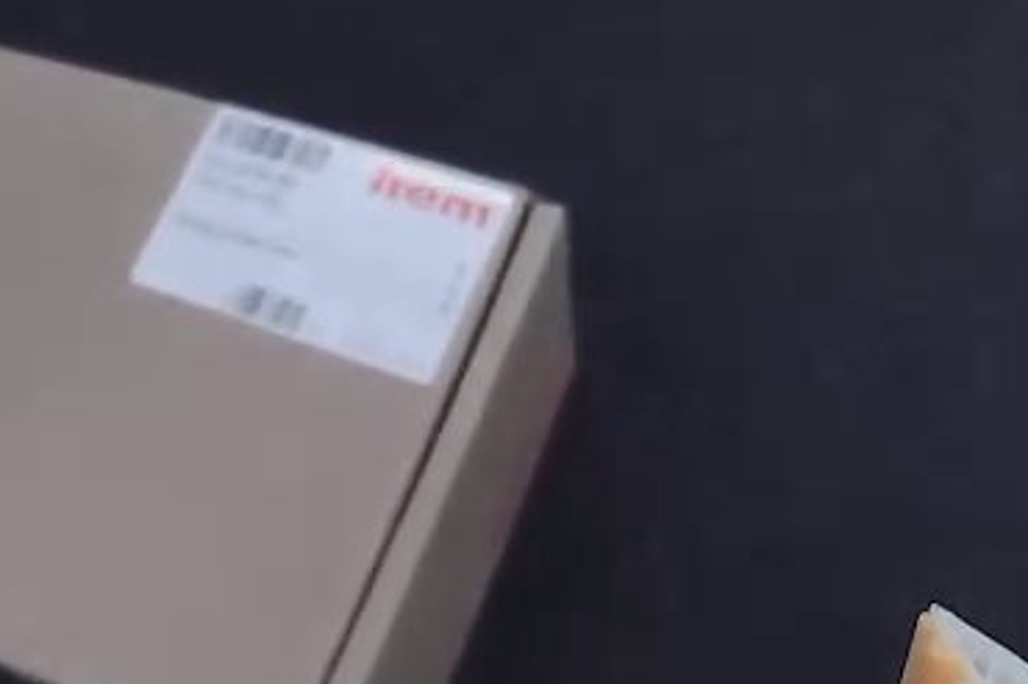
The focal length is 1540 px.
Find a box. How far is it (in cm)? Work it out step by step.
Pixel: (179, 387)
Endpoints: (8, 667), (238, 109)
Apparent size = sqrt((238 - 8)^2 + (667 - 109)^2) = 604 px
Physical size: about 12.6 cm
Depth = focal length * physical size / apparent size = 1540 * 12.6 / 604 = 32.1 cm
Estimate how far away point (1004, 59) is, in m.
0.40
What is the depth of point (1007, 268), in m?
0.38
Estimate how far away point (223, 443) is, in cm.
29.5
